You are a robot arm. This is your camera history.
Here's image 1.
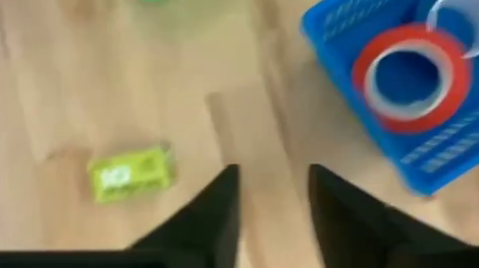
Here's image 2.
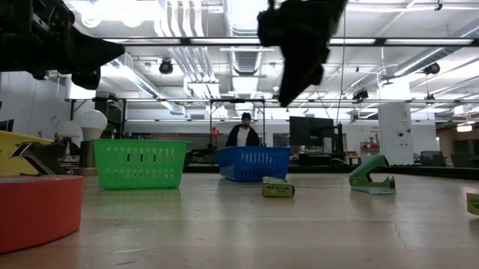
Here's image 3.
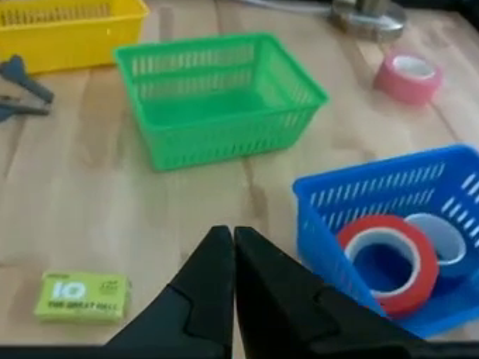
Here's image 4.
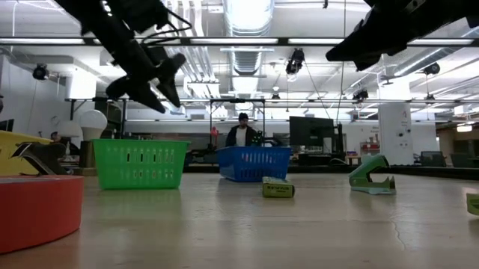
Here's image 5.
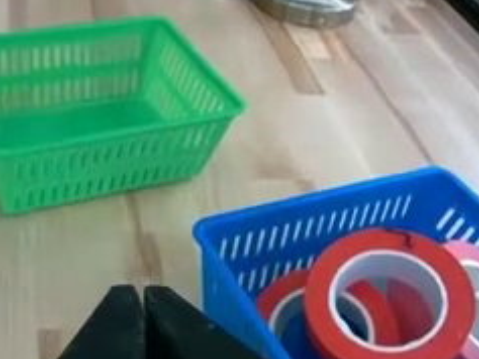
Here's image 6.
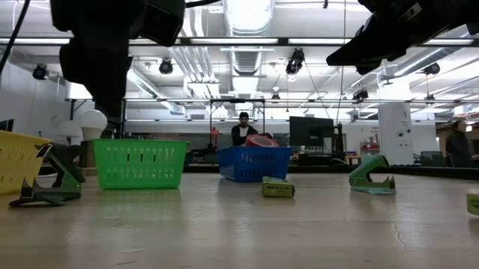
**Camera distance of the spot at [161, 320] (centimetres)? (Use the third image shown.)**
About 6.4 cm.

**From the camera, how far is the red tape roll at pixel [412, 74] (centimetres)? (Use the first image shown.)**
About 21.4 cm.

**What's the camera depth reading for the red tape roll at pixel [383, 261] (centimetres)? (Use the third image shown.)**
About 32.0 cm.

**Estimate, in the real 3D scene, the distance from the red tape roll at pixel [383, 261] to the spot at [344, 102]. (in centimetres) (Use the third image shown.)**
About 20.4 cm.

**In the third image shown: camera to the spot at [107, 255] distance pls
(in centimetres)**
About 30.4 cm.

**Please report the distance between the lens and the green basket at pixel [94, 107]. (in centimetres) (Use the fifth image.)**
About 44.2 cm.

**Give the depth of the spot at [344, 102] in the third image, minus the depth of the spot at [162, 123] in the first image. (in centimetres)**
23.9 cm.

